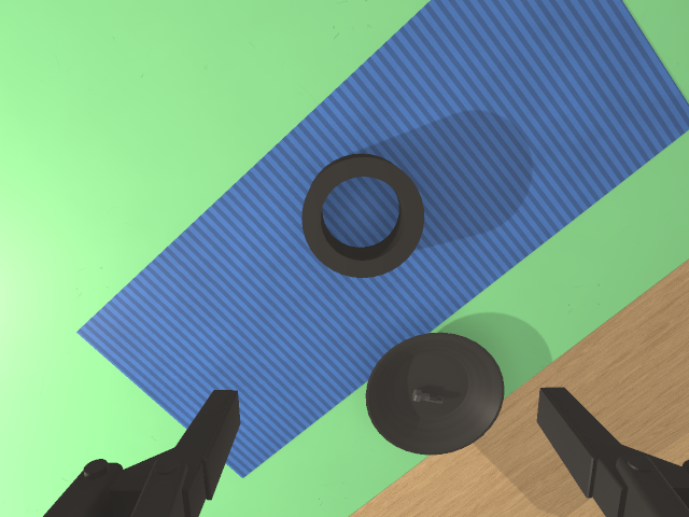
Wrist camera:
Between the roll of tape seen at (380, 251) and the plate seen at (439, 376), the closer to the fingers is the roll of tape.
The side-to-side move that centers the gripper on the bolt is 72 millimetres right.
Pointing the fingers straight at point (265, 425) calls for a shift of 106 millimetres left and 243 millimetres down.
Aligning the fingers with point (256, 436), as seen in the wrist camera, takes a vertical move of 257 millimetres down.
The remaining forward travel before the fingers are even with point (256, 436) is 350 millimetres.
